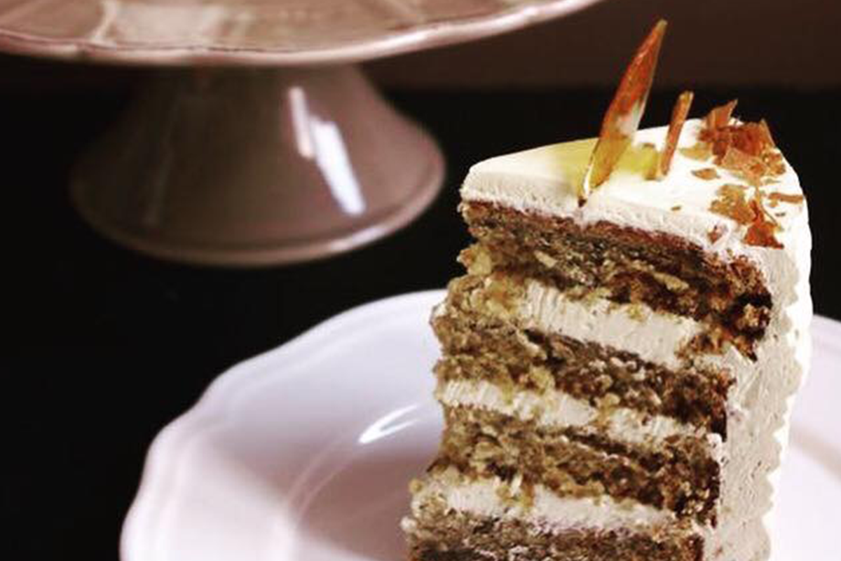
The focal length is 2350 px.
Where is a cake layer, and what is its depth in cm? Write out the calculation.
Position in the image: (628, 269)
Edge pixels: (464, 216), (769, 312)
Span in pixels = √((769 - 464)² + (312 - 216)²) = 320 px
Actual span ≈ 8.7 cm
Distance = focal length × actual span / span in pixels = 2350 × 8.7 / 320 = 63.9 cm
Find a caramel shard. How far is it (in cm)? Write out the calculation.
Position in the image: (624, 113)
Edge pixels: (582, 203), (663, 21)
Span in pixels = √((663 - 582)² + (203 - 21)²) = 199 px
Actual span ≈ 5.4 cm
Distance = focal length × actual span / span in pixels = 2350 × 5.4 / 199 = 63.8 cm
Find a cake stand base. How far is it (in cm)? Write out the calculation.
Position in the image: (256, 167)
Edge pixels: (74, 177), (440, 156)
Span in pixels = √((440 - 74)² + (177 - 156)²) = 367 px
Actual span ≈ 13.4 cm
Distance = focal length × actual span / span in pixels = 2350 × 13.4 / 367 = 85.8 cm
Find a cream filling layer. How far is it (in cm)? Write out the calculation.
Position in the image: (567, 412)
Edge pixels: (436, 389), (718, 440)
Span in pixels = √((718 - 436)² + (440 - 389)²) = 287 px
Actual span ≈ 8.1 cm
Distance = focal length × actual span / span in pixels = 2350 × 8.1 / 287 = 66.3 cm
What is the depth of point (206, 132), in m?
0.863
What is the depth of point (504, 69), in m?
0.993
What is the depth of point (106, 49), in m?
0.708
